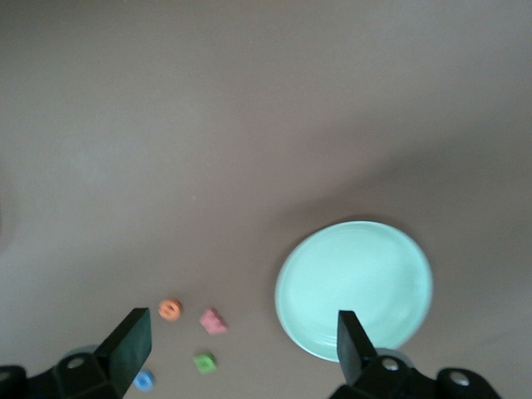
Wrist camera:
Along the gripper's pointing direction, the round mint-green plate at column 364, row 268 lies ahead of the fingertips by 0.254 meters.
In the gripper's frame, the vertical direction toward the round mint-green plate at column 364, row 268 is down.
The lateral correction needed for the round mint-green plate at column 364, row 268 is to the right.
